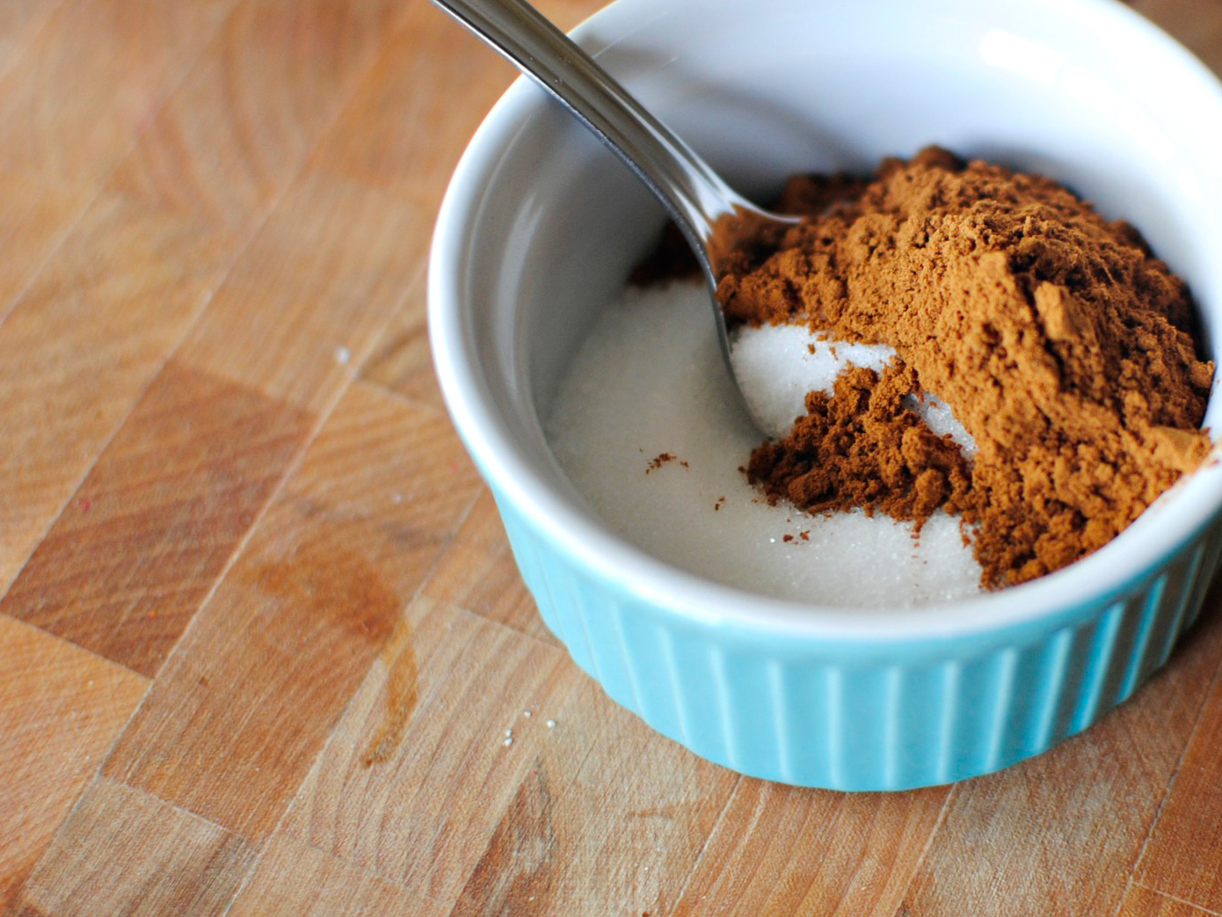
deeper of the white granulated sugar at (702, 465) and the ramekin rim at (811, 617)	the white granulated sugar
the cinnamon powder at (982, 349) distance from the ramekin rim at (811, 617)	3.3 cm
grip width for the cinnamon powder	5.1 cm
